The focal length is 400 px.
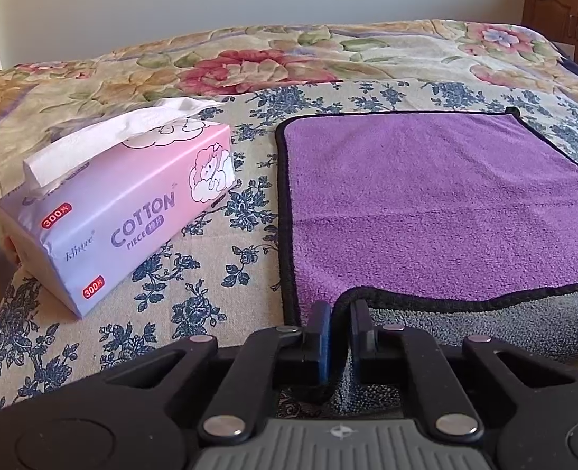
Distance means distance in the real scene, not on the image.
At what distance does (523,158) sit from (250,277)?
270 mm

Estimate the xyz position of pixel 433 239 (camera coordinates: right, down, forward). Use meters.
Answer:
(0.088, 0.003, 0.231)

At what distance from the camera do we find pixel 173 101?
0.243 m

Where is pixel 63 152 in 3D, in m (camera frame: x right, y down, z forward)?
(-0.113, -0.038, 0.168)

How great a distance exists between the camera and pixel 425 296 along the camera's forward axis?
0.196 meters

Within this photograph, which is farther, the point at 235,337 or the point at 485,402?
the point at 235,337

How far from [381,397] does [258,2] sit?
1.562 meters

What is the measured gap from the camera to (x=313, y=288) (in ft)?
0.678

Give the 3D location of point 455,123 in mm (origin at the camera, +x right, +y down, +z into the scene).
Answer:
(171, -116, 371)

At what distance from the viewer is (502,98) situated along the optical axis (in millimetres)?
456

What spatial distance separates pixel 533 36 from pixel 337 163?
2.843 ft

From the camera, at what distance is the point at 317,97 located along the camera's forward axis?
0.445m

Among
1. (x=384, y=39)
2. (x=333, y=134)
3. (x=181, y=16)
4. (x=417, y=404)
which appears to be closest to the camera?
(x=417, y=404)

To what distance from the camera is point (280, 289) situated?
0.207 m

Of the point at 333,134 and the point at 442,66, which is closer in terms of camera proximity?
the point at 333,134

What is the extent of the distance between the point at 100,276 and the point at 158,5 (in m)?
1.498

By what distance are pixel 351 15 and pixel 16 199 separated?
5.102ft

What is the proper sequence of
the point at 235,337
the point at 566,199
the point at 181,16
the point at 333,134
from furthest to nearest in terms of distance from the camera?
the point at 181,16 → the point at 333,134 → the point at 566,199 → the point at 235,337

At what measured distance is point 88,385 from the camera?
71mm

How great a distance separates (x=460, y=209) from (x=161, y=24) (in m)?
1.518

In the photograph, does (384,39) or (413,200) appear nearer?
(413,200)

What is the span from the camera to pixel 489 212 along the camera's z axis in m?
0.248

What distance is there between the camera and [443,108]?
0.425 meters
